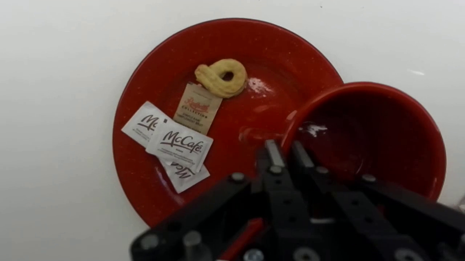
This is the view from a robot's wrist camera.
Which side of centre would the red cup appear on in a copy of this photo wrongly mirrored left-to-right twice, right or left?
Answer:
right
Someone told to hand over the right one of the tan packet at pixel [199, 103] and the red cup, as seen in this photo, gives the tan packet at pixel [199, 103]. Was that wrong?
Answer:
yes
